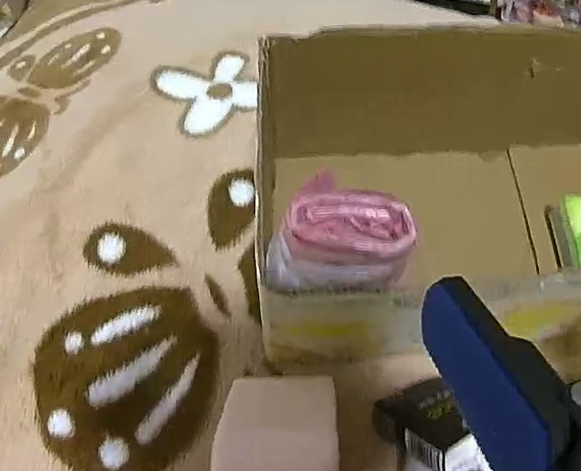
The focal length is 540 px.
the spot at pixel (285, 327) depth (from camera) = 239 mm
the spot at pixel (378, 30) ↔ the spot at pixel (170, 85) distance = 200 mm
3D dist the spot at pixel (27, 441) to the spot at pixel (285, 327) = 164 mm
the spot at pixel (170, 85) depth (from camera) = 407 mm
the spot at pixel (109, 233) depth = 331 mm
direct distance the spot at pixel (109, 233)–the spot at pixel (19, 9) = 944 mm
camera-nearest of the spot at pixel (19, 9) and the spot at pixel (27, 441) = The spot at pixel (27, 441)
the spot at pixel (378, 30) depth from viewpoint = 269 mm
